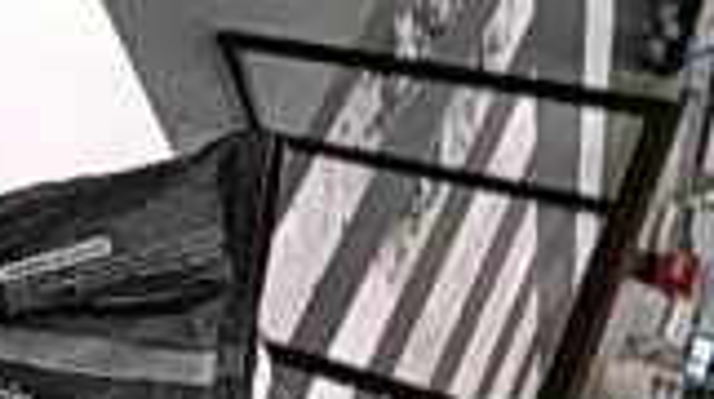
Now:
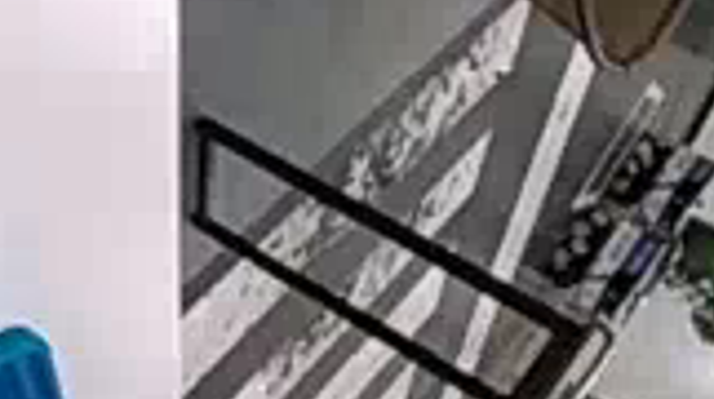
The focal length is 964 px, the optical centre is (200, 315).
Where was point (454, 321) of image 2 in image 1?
[561, 148]
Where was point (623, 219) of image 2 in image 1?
out of view
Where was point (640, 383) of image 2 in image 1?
out of view
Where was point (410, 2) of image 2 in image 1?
out of view
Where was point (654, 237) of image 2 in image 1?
out of view
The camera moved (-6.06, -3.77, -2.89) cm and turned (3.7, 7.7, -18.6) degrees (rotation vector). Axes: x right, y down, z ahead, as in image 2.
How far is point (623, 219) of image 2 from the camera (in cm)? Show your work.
Match in image 1: out of view, so can't triangulate
Depth ≈ 779.1 cm
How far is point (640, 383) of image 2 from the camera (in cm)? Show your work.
Match in image 1: out of view, so can't triangulate
Depth ≈ 855.5 cm
